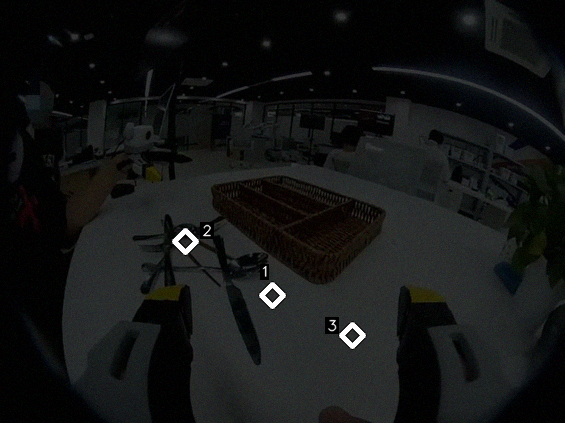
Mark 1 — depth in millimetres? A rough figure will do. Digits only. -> 218
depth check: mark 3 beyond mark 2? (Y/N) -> N
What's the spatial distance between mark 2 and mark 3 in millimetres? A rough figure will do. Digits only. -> 298
